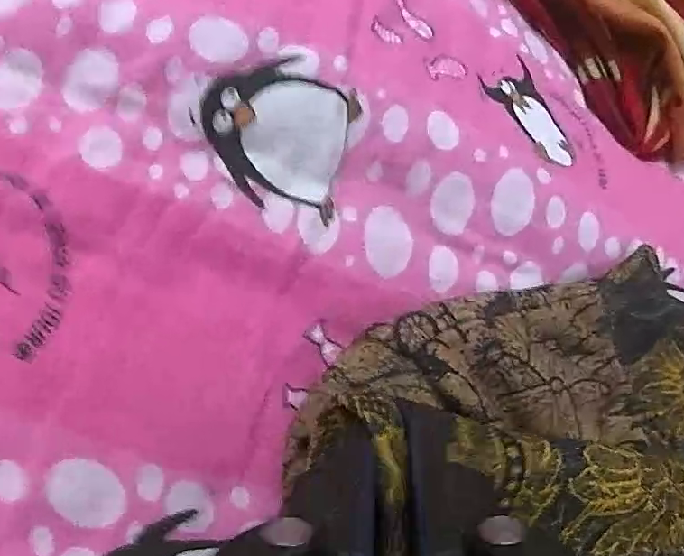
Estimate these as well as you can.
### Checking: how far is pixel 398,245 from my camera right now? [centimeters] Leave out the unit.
18.1

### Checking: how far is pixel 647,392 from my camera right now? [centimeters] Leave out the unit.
20.6

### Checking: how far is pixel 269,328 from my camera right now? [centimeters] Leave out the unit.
15.5

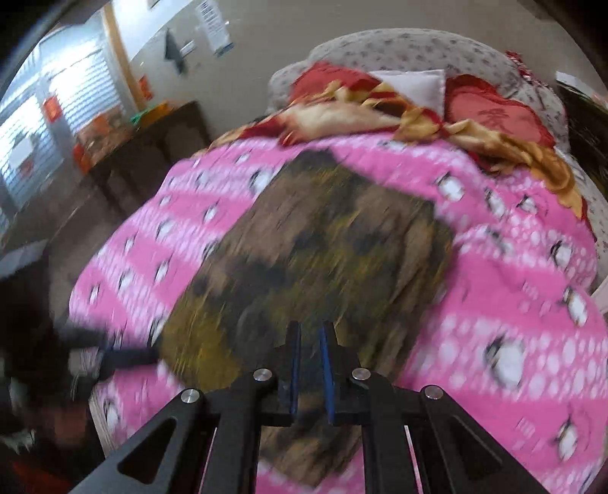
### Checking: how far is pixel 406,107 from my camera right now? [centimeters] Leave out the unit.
31.7

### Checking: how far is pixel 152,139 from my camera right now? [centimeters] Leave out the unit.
129.4

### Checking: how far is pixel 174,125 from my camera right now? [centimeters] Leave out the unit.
137.1

